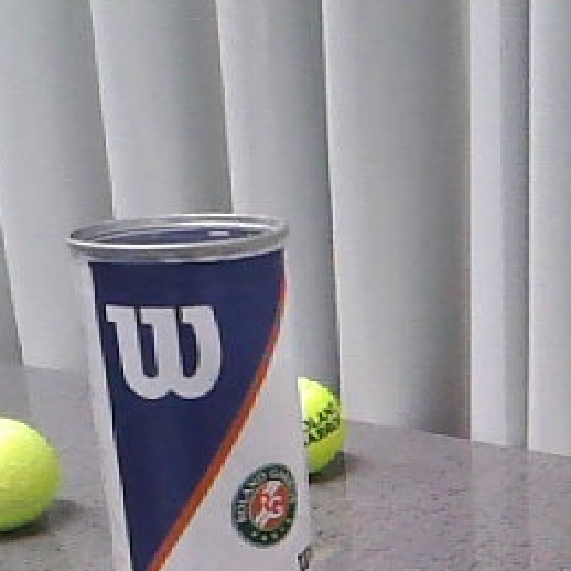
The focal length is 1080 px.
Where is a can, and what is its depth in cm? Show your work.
Pixel: (195, 397)
Edges: (109, 512), (307, 494)
Size in the image = sqrt((307 - 109)^2 + (512 - 494)^2) = 199 px
True size: about 6.8 cm
Distance from the camera = focal length * true size / size in the image = 1080 * 6.8 / 199 = 36.9 cm
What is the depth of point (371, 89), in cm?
73.9
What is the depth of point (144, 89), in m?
0.84
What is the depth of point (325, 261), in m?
0.82
